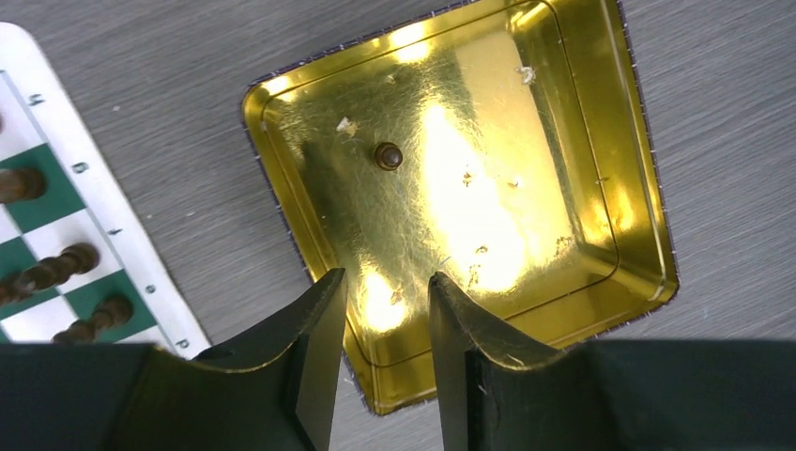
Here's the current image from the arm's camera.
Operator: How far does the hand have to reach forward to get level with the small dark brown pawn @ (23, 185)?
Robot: In the pointing direction, the distance still to close between the jaws and the small dark brown pawn @ (23, 185) is 6.0 centimetres.
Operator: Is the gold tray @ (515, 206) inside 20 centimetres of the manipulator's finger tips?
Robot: Yes
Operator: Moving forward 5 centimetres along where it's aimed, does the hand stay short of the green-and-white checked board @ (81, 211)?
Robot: Yes
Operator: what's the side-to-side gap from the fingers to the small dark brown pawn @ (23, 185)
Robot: The left/right displacement of the small dark brown pawn @ (23, 185) relative to the tool tip is 17.6 centimetres left.
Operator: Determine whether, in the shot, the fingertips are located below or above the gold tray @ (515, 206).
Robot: The fingertips appear below the gold tray @ (515, 206) in the shot.
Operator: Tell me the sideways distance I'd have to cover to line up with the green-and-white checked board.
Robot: The off-center distance of the green-and-white checked board from the gripper centerline is 16.3 centimetres left.
